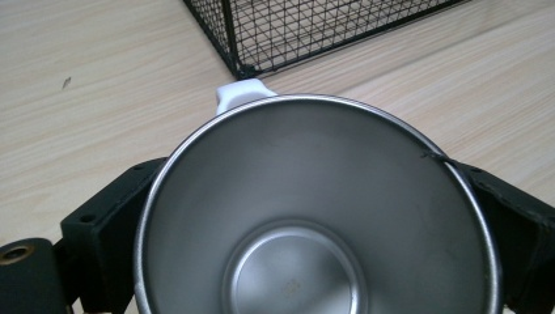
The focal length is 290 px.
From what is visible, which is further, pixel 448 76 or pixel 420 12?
pixel 420 12

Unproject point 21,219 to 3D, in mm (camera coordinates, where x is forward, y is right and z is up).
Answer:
(199, -180, -44)

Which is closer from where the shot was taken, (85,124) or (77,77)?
(85,124)

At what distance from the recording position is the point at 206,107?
0.815 feet

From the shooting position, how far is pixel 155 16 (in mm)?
333

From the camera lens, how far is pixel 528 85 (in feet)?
0.815

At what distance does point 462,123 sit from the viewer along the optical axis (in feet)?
0.749

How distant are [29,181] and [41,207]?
2.9cm

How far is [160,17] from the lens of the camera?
33.2 centimetres

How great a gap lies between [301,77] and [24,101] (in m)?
0.260

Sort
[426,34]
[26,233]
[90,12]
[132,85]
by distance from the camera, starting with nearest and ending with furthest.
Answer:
[26,233]
[132,85]
[426,34]
[90,12]

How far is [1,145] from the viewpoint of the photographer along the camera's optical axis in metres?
0.235

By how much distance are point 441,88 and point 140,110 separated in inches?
10.52

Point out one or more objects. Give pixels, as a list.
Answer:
- black wire basket [314,32]

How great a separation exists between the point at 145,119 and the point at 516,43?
1.185ft

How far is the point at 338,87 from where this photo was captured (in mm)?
256

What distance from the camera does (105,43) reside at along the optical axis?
1.008 feet

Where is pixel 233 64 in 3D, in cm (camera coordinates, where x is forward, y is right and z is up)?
(24.9, -3.9, 8.1)
